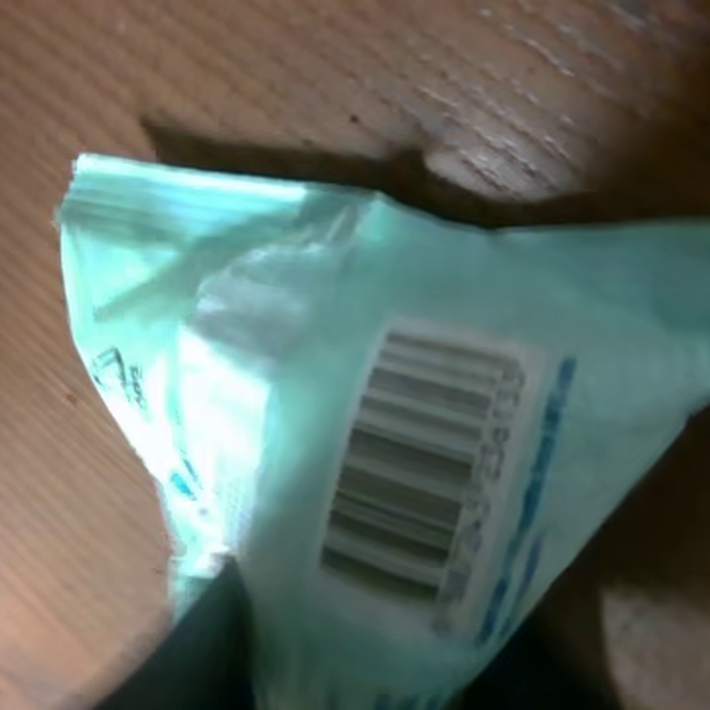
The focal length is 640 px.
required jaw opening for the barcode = 0.6 inches
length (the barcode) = 1.1 inches
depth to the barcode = 2.6 inches
